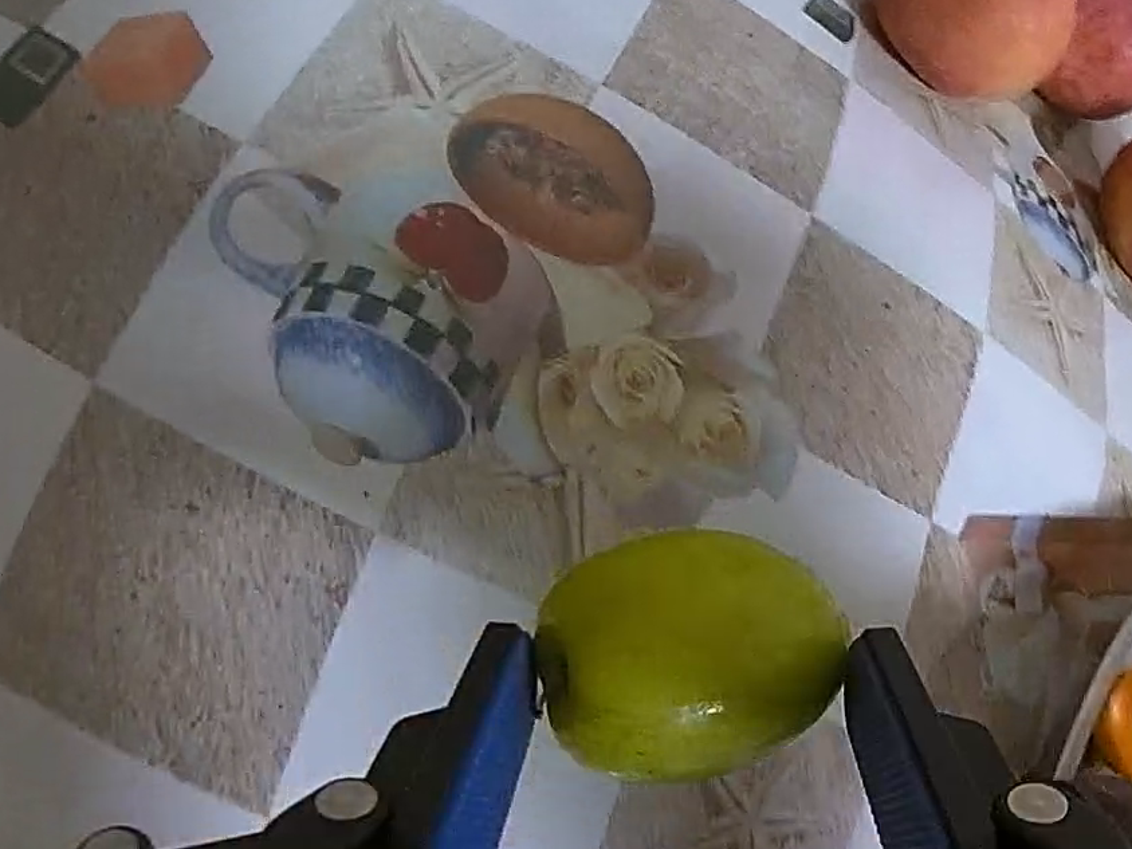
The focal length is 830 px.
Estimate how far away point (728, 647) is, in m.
0.108
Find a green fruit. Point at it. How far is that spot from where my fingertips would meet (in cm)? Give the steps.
Where the fingertips would meet: pixel (678, 640), depth ≈ 13.1 cm
Green fruit: pixel (692, 653), depth ≈ 10.6 cm
Ahead = object depth - fingertip depth = 10.6 - 13.1 = -2.5 cm
Right of the fingertips ≈ 0.2 cm
Down from the fingertips ≈ -0.5 cm
Total distance = √(ahead² + right² + down²) = √((-2.5)² + 0.2² + (-0.5)²) = 2.6 cm
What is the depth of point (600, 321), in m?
0.182
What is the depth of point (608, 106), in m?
0.193
